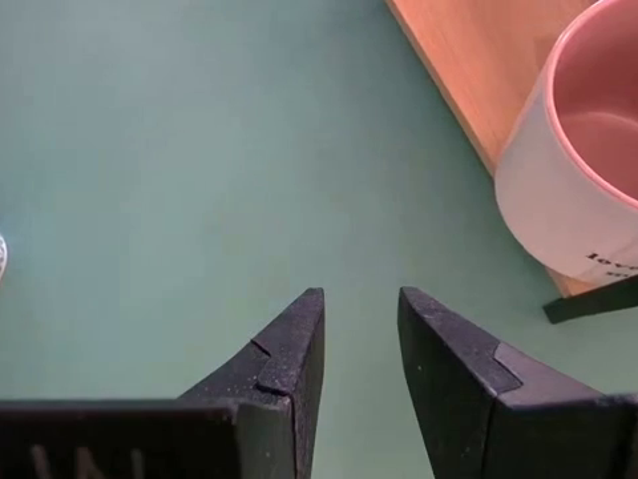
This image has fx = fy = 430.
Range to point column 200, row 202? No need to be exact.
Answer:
33 cm
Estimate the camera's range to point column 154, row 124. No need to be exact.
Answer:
36 cm
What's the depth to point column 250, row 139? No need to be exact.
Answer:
33 cm
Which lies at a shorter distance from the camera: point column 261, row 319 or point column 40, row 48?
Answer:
point column 261, row 319
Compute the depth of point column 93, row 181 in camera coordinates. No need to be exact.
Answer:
35 cm
